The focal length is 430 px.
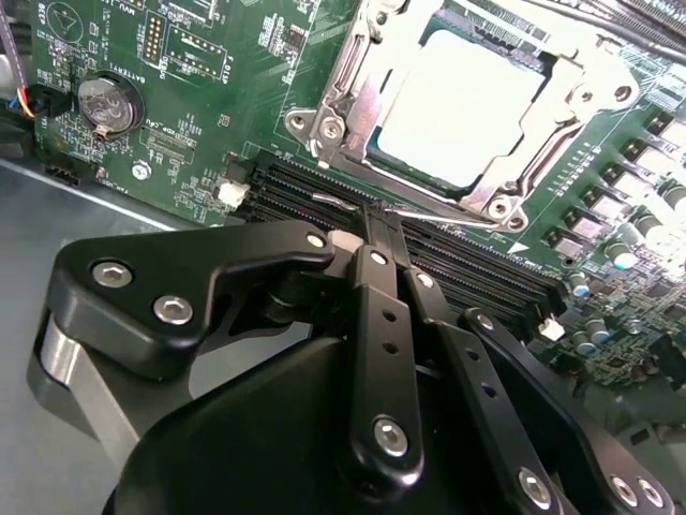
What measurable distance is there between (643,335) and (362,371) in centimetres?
18.7

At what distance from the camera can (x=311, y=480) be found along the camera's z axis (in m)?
0.06

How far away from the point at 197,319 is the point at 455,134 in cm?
10.7

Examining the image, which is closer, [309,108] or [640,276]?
[309,108]

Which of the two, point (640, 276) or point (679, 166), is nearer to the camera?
point (679, 166)

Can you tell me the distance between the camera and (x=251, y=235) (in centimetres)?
10.2

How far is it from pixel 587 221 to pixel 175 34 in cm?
16.1

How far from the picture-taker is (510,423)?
0.08m

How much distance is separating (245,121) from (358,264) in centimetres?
7.9

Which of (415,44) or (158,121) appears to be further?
(158,121)

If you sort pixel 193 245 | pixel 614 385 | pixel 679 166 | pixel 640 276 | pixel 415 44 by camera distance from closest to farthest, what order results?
1. pixel 193 245
2. pixel 415 44
3. pixel 679 166
4. pixel 640 276
5. pixel 614 385

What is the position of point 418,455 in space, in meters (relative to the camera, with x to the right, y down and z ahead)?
(0.012, 0.030, 0.064)

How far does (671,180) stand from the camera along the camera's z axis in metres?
0.15

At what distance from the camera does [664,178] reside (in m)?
0.15

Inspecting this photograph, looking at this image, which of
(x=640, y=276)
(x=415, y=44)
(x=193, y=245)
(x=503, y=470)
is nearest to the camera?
(x=503, y=470)

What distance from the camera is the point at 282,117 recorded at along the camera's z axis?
154 millimetres

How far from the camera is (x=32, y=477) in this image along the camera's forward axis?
0.339 ft

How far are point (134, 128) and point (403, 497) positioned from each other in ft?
0.51

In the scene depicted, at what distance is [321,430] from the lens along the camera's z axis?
0.07m

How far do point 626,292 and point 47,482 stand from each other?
0.712 feet

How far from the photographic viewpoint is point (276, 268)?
3.96 inches

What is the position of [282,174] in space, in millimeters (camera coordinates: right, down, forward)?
(-23, -31, 162)

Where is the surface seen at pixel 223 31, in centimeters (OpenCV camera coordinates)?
(-3.9, -7.4, 13.9)
